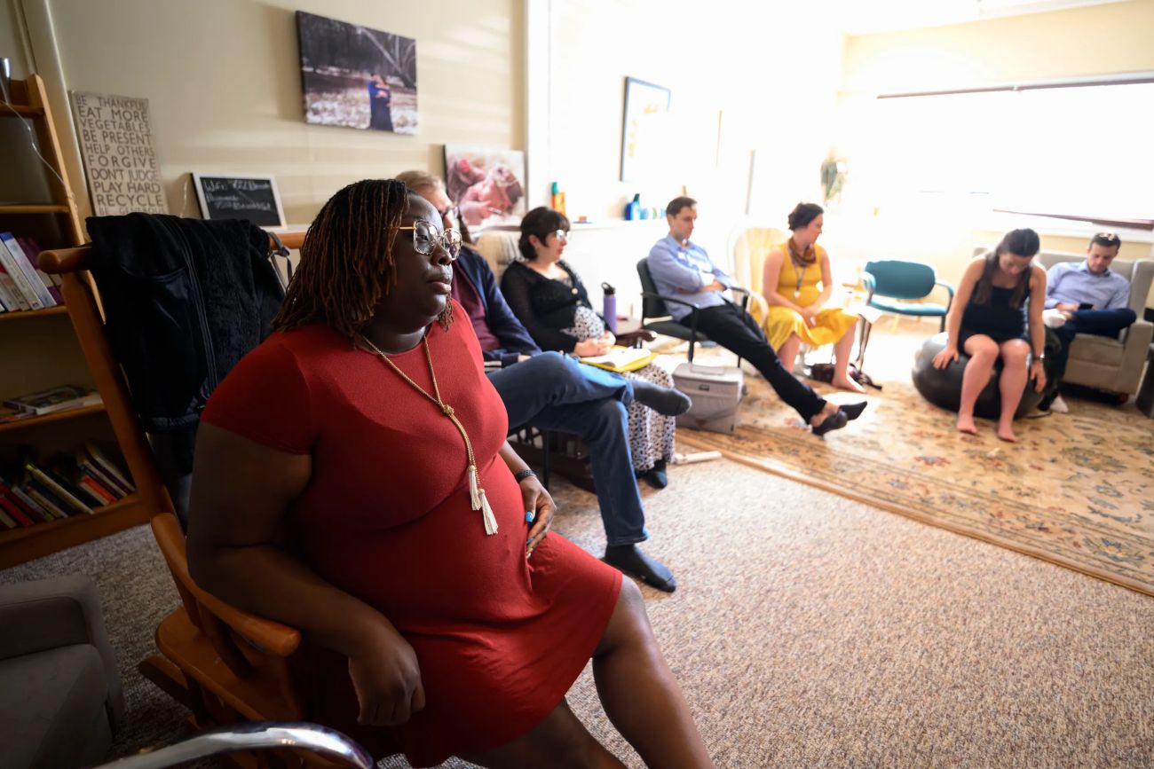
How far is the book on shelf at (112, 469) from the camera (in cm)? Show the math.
Opposite edges: (86, 445), (128, 494)
Physical size ~ 23.5 cm
Size in pixels = sqrt((128 - 86)**2 + (494 - 445)**2) = 65 px
Focal length ~ 590 px
Distance = focal length * physical size / size in pixels = 590 * 23.5 / 65 = 213.3 cm
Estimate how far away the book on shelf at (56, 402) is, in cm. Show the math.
Opposite edges: (0, 411), (97, 391)
Physical size ~ 33.9 cm
Size in pixels = sqrt((97 - 0)**2 + (411 - 391)**2) = 99 px
Distance = focal length * physical size / size in pixels = 590 * 33.9 / 99 = 202.0 cm
